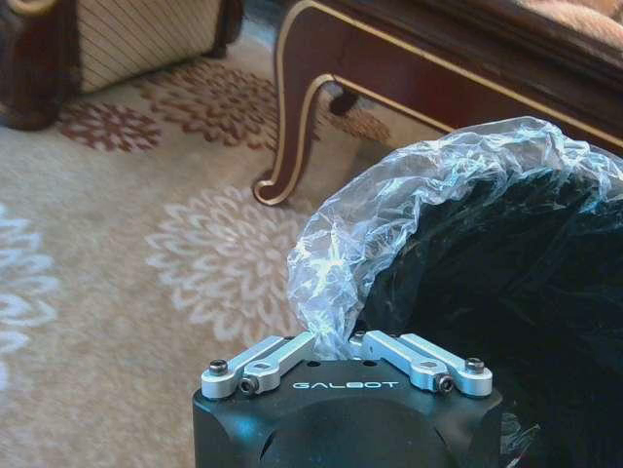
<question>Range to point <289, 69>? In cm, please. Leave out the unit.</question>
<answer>69.1</answer>
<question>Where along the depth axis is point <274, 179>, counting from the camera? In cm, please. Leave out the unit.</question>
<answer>83.2</answer>
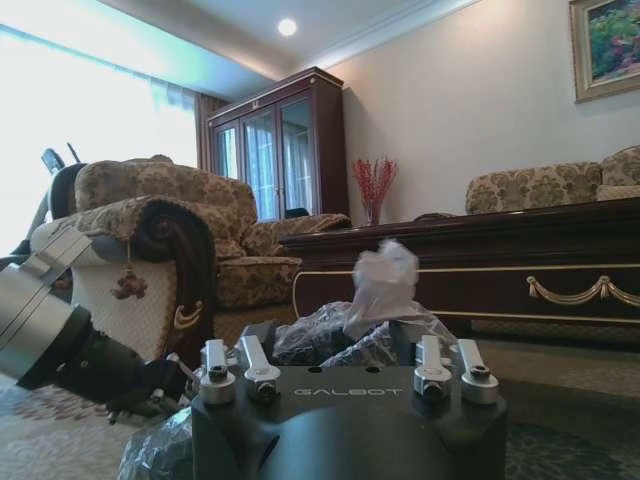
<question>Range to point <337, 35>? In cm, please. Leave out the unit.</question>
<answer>367.5</answer>
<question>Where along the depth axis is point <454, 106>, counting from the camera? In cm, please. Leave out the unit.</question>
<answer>301.1</answer>
